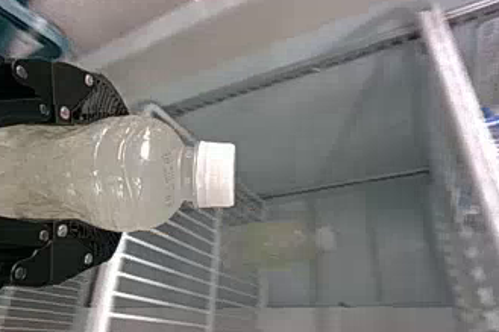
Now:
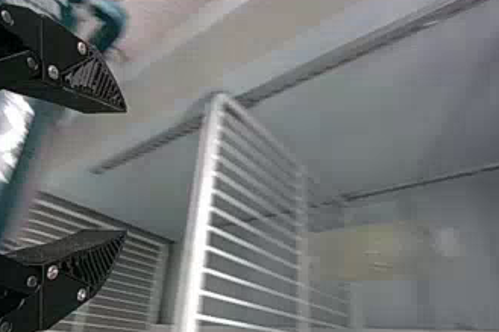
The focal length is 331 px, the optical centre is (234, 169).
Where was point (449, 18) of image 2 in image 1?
[329, 68]
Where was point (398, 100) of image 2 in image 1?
[298, 122]
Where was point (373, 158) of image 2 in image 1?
[283, 165]
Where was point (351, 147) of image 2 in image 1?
[264, 155]
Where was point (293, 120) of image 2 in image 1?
[214, 130]
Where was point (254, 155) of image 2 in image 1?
hidden
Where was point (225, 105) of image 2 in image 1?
[153, 112]
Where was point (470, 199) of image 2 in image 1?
[359, 203]
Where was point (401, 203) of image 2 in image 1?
[307, 204]
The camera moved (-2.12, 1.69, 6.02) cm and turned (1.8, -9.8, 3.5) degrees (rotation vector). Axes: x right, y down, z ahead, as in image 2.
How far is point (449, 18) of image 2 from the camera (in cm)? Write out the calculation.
Same point in image 1: (329, 68)
Lens distortion: small
Without the rotation = (329, 68) rotated by (-1.8, 9.8, -3.5) degrees = (386, 65)
Parallax in x = 386 - 449 = -63 px
Pixels from centre = 386 - 234 = 152 px
Depth = (focal length * move right - pixels from centre * move ahead) / parallax = (331 * (-2.12) - 152 * 6.02) / (-63) = (-701.72 - 915.04) / (-63) = -1616.76 / (-63) = 25.7 cm
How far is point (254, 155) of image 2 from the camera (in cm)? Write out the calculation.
Same point in image 1: hidden, so can't triangulate
Depth: about 39.0 cm
